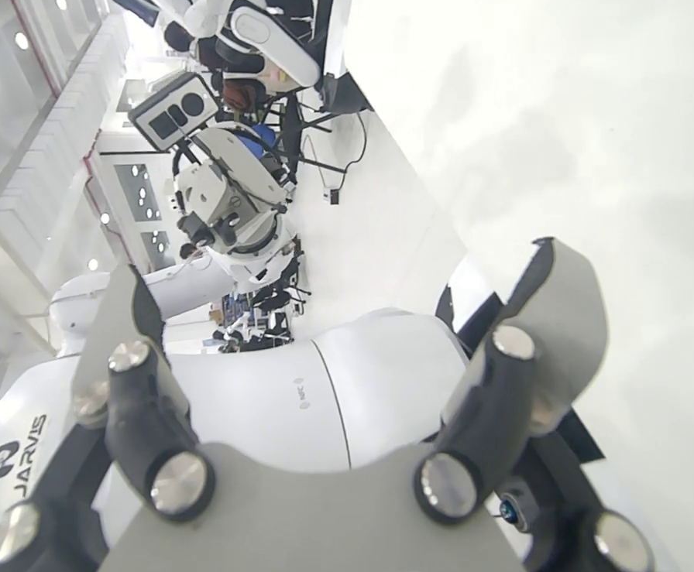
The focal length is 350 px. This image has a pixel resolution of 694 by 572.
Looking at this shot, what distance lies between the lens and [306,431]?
1.376 ft

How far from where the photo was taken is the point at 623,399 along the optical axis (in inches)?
8.06

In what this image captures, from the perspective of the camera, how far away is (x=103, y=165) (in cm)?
410.4

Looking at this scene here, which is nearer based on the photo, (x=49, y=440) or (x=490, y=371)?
(x=490, y=371)

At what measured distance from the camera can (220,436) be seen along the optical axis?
0.407 meters

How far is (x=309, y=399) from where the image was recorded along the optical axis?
43.8cm

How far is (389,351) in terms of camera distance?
46.8 cm

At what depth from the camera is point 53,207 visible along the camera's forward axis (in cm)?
365.1

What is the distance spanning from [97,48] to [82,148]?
1.377 metres

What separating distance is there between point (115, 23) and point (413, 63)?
592.6 cm

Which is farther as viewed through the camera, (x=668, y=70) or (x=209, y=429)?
(x=209, y=429)

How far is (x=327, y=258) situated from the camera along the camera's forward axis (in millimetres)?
2847

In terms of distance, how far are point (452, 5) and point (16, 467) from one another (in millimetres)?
582

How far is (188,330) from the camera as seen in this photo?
12.914ft

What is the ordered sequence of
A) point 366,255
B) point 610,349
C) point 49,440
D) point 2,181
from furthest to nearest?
point 2,181 → point 366,255 → point 49,440 → point 610,349

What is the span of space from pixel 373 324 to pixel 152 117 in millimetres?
363

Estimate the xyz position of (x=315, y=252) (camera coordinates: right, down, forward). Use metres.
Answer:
(-0.286, -0.330, 3.148)

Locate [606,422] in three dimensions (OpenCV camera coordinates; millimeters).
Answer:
(154, 78, 219)

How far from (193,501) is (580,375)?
0.275ft

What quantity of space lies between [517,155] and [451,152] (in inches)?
3.47

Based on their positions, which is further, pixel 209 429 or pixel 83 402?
pixel 209 429

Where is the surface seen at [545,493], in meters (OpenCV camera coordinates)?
(0.043, 0.044, 0.082)

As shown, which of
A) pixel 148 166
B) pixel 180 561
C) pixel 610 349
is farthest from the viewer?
pixel 148 166
